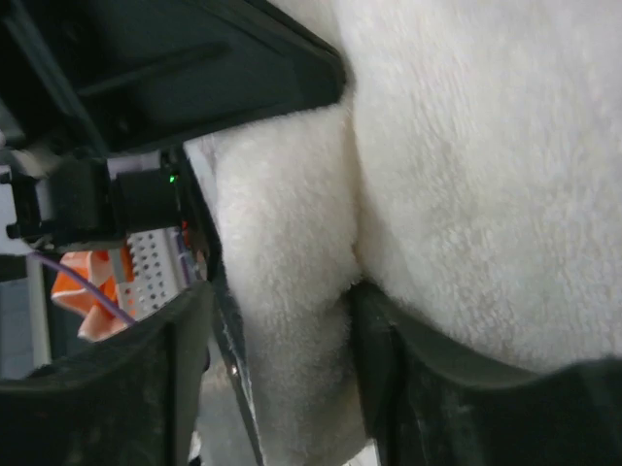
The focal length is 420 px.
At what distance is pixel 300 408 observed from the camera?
143 millimetres

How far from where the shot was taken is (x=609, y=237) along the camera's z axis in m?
0.081

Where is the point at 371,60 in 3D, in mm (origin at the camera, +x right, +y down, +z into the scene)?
(17, -50, 122)

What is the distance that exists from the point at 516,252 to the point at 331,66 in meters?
0.073

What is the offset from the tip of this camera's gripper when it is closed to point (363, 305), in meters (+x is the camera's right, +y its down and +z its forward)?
(0.026, 0.003, -0.021)

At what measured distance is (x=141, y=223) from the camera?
0.408m

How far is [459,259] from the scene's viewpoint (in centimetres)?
11.5

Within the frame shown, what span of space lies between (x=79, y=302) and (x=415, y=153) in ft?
2.212

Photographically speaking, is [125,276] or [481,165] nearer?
[481,165]

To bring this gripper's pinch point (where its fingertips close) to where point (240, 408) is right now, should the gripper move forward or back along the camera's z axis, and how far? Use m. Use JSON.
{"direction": "forward", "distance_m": 0.243}

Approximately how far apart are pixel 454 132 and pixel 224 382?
400 millimetres

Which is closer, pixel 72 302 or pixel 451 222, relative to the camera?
pixel 451 222

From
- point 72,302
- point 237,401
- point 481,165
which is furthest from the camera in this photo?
point 72,302

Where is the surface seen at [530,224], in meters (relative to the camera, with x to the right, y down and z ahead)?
(0.049, -0.002, 0.095)

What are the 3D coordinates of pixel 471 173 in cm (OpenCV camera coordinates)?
(4.0, -1.5, 10.7)

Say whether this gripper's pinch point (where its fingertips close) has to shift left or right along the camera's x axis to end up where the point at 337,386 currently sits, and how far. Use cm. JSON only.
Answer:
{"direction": "right", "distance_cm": 2.0}

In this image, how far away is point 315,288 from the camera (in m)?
0.136

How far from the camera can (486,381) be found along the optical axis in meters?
0.061

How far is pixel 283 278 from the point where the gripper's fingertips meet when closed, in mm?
18

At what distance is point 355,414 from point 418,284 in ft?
0.195

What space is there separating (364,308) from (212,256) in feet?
0.920

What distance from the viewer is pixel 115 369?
7.2cm

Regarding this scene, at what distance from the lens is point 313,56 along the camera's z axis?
0.123 m

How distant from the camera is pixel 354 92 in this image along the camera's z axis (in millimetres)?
131

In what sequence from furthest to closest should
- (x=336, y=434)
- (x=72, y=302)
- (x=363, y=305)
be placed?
(x=72, y=302) → (x=336, y=434) → (x=363, y=305)

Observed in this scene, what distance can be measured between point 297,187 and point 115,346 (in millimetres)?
70

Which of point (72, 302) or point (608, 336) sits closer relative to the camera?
point (608, 336)
